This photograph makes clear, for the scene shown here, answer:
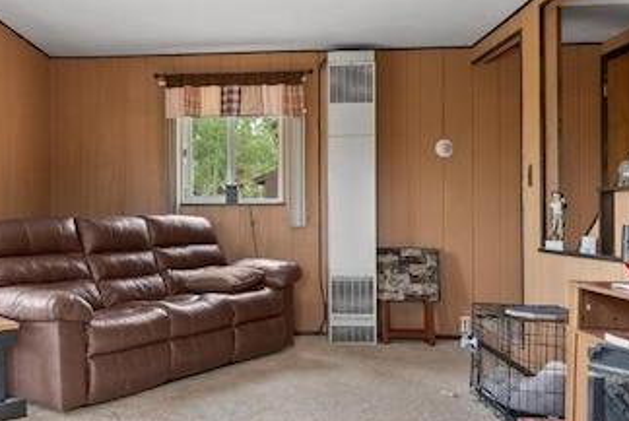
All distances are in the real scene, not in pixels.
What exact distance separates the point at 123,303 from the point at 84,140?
202 cm

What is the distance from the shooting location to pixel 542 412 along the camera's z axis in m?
3.31

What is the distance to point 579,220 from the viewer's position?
534cm

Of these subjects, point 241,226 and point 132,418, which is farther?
point 241,226

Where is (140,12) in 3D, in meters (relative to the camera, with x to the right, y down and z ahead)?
(-1.21, -1.38, 4.30)

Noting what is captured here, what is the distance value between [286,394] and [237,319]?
0.87 metres

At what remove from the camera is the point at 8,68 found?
4.47 meters

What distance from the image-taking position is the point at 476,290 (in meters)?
5.58

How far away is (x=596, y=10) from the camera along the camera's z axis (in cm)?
489

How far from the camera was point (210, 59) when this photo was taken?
5.53 meters

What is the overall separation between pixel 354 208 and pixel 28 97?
2839mm

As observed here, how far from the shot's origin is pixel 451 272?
220 inches

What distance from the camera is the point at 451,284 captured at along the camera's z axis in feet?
18.3

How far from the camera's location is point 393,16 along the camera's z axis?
4.71 meters

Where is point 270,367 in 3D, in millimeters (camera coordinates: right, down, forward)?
(-309, 1083, 4288)

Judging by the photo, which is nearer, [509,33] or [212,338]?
[212,338]

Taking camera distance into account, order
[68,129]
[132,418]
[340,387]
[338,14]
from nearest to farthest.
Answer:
[132,418], [340,387], [338,14], [68,129]

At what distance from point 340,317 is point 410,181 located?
1.33 metres

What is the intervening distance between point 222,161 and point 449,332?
2446 millimetres

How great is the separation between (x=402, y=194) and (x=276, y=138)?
1.19 metres

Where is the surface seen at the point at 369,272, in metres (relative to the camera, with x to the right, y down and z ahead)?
(0.43, 0.52, 5.30)

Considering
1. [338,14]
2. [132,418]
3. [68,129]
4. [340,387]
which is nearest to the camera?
[132,418]

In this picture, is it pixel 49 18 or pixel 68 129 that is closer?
pixel 49 18
